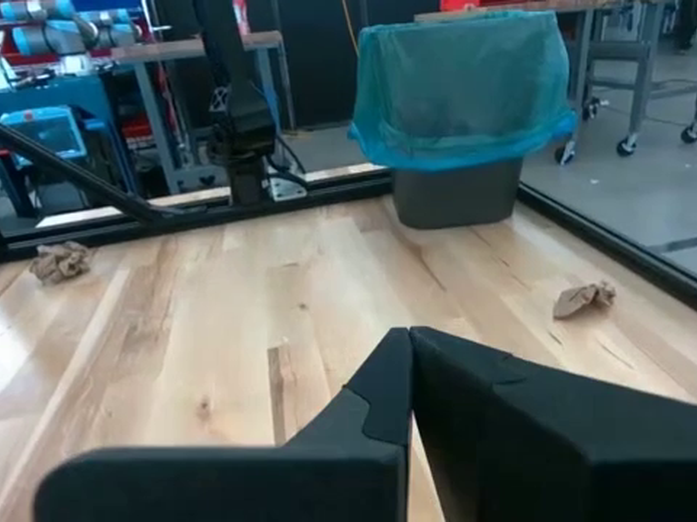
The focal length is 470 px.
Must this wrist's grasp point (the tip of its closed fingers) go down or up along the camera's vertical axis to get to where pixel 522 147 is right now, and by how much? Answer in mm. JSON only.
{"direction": "up", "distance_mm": 146}

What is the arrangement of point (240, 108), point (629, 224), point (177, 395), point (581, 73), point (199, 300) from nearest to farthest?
point (177, 395) < point (199, 300) < point (240, 108) < point (629, 224) < point (581, 73)

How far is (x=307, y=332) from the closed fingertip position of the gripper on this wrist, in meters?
0.329

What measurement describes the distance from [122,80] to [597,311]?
2860mm

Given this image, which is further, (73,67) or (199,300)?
(73,67)

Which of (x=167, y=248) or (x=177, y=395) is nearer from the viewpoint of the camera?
(x=177, y=395)

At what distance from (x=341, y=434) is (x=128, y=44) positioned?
3013 millimetres

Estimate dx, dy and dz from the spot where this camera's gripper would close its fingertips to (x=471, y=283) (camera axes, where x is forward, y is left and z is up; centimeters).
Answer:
(36.3, -11.0, -0.4)

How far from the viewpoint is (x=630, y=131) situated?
10.086 ft

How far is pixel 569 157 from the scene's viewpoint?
3116 millimetres

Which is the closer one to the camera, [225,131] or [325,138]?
[225,131]

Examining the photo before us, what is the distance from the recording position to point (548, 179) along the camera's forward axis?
282.9 centimetres

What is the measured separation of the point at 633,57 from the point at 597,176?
82.1cm

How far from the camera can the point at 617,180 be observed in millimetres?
2679

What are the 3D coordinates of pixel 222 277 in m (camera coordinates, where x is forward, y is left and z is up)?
(0.546, 0.144, -0.019)

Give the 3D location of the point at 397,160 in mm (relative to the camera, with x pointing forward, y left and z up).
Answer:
(530, -55, 114)

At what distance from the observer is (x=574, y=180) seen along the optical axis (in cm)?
275.7

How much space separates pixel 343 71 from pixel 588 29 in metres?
2.038

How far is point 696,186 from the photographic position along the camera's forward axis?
249.2cm

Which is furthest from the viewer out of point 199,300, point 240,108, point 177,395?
point 240,108

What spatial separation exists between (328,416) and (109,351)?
437mm

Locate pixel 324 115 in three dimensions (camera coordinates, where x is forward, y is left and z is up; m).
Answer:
(4.315, 0.216, 1.336)

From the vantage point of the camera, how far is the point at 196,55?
2452 mm

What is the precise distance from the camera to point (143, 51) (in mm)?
2375

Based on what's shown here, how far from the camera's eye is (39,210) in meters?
2.504

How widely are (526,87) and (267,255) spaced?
13.92 inches

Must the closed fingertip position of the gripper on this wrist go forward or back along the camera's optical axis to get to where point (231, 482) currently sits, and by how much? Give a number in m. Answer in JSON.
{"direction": "back", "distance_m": 0.073}
